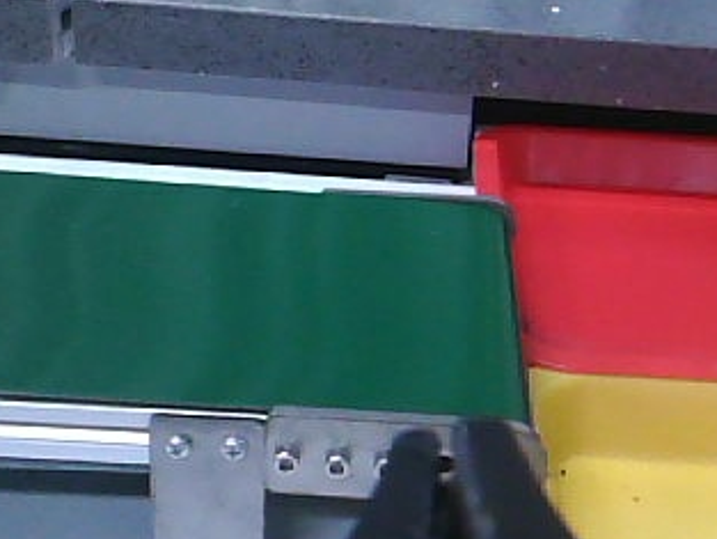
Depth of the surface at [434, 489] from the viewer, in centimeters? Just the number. 9.9
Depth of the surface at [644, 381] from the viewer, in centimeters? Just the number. 41.7
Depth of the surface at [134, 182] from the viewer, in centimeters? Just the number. 46.0
